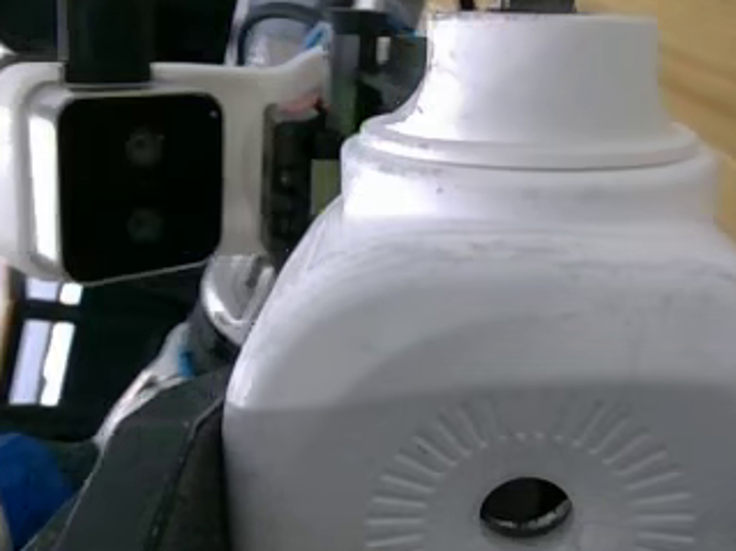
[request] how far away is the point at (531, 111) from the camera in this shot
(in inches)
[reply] 3.1 in
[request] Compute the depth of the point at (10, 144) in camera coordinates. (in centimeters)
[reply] 20.0 cm
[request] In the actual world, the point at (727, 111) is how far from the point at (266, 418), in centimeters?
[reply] 36.3 cm
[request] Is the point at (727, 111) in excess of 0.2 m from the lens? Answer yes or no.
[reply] yes
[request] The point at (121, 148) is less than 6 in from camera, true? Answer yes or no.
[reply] no
